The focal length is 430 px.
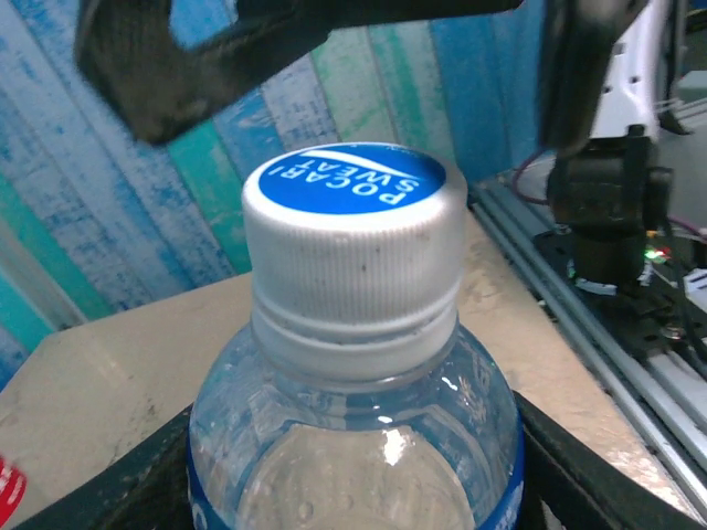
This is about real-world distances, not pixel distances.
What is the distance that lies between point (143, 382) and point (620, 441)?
0.497 meters

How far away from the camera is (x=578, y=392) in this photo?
338mm

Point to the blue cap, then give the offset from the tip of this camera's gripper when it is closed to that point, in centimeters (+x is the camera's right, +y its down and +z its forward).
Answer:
(344, 178), offset (-0.2, -4.5, -3.7)

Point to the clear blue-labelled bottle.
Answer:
(354, 443)

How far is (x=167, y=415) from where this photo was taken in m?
0.459

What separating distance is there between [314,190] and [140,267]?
0.761 m

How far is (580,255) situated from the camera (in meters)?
0.395

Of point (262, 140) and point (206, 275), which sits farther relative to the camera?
point (206, 275)

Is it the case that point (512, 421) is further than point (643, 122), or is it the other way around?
point (643, 122)

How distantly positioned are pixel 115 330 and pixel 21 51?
0.392 metres

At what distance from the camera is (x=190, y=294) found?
67.1 centimetres

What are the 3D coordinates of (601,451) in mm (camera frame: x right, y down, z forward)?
(170, 128, 295)

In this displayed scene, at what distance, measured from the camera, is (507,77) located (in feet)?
2.008

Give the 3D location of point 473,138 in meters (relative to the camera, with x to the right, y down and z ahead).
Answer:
(0.179, -0.193, 0.655)

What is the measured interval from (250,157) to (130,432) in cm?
39.4

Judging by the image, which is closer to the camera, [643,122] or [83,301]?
[643,122]

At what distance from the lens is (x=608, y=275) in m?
0.386

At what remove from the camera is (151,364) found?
547 millimetres

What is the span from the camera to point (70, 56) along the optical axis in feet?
1.818
